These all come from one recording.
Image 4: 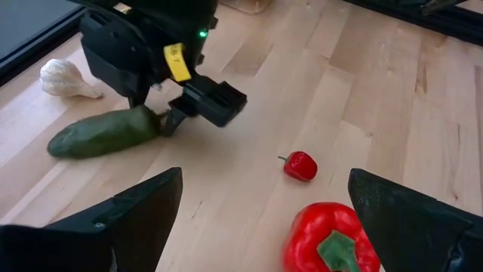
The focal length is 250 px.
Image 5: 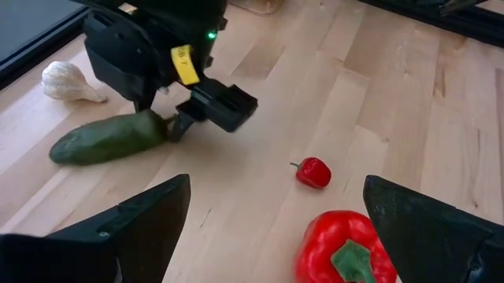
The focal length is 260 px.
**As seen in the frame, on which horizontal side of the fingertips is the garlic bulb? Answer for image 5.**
left

